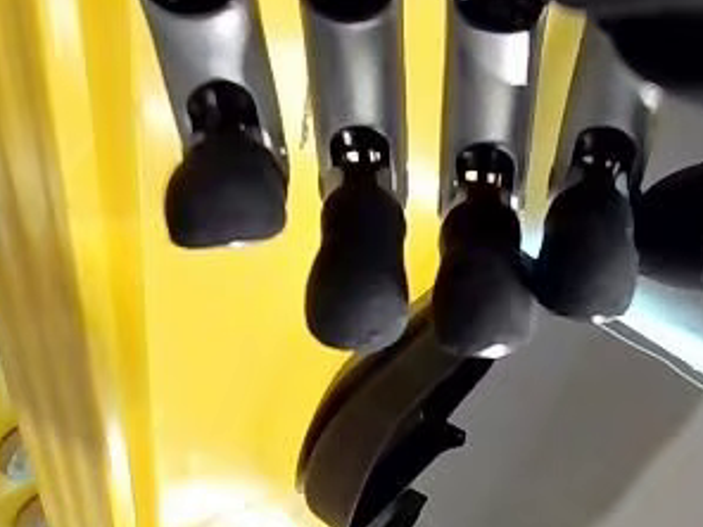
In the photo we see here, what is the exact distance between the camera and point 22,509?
1.17 m

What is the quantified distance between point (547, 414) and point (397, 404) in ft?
2.73

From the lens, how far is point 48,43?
0.16 metres

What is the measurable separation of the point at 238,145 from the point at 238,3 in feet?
0.06

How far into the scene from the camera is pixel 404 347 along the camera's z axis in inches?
18.03

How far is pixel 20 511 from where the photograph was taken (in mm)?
1164

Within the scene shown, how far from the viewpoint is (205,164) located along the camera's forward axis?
109mm

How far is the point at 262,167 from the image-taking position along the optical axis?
111 mm

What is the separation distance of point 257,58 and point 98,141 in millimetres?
77

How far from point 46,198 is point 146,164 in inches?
0.91

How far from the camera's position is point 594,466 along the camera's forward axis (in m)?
1.19

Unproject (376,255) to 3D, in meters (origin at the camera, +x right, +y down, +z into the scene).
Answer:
(0.004, -0.001, 0.113)

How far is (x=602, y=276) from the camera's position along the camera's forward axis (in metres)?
0.10

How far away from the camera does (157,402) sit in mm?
266

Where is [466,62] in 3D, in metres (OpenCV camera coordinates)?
(0.017, -0.029, 0.113)

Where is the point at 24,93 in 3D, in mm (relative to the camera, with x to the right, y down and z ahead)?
(-65, -33, 167)

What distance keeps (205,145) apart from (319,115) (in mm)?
20
